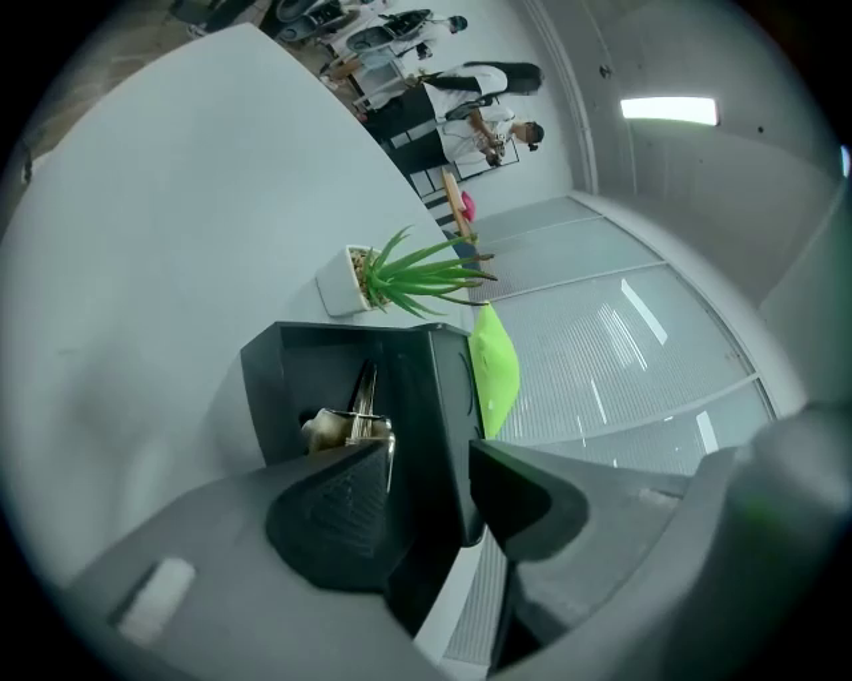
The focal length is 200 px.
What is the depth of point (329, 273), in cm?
14.0
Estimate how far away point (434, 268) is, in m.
0.123
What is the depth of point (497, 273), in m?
1.640
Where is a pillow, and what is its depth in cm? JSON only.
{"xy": [493, 351], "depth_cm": 44.8}
